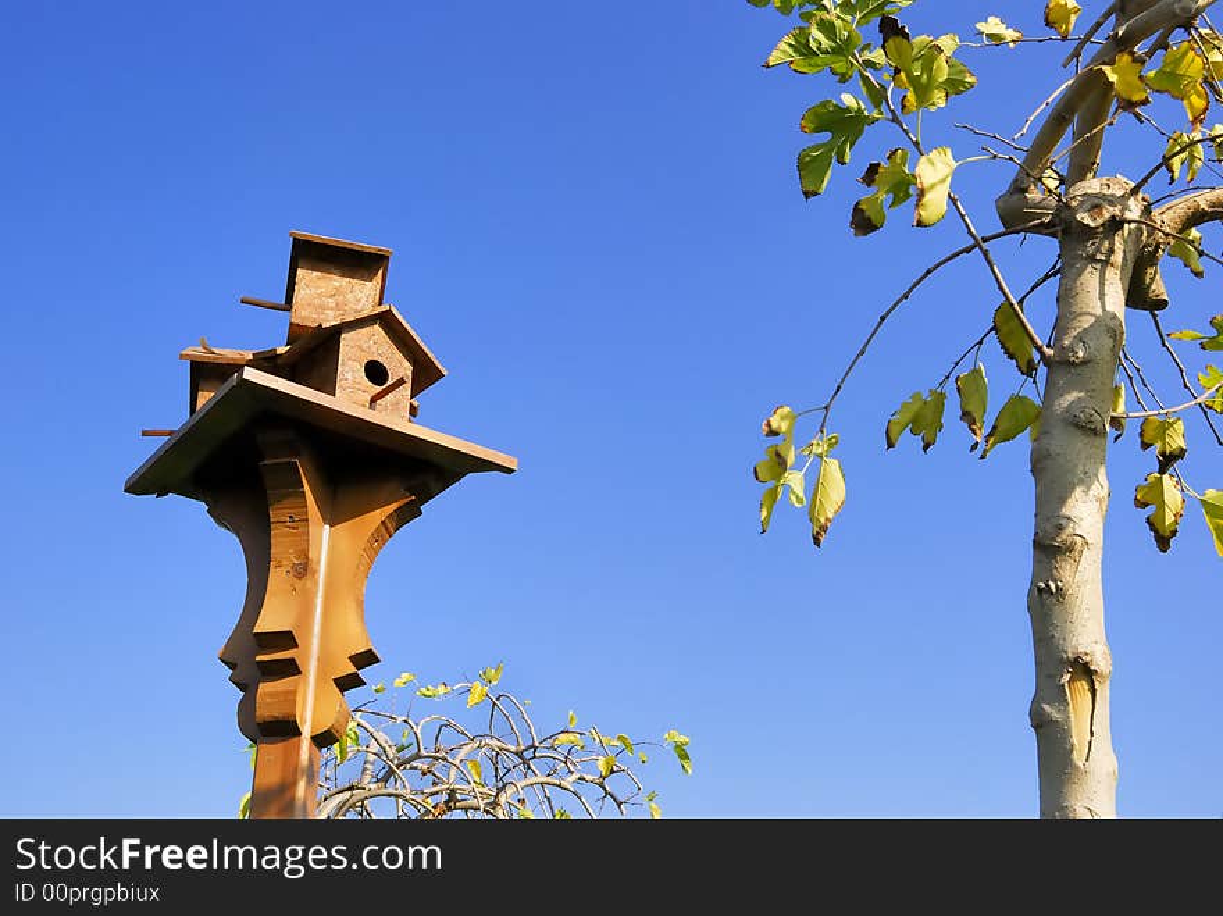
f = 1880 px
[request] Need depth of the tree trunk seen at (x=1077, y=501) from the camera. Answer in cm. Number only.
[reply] 294.9
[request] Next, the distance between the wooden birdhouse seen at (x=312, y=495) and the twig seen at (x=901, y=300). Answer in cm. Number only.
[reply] 133.2
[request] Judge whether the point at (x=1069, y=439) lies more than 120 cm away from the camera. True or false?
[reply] true
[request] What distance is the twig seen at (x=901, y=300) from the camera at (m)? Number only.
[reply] 3.142
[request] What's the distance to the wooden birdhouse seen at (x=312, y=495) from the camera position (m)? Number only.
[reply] 3.825
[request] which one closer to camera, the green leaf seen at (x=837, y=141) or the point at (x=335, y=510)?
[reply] green leaf seen at (x=837, y=141)
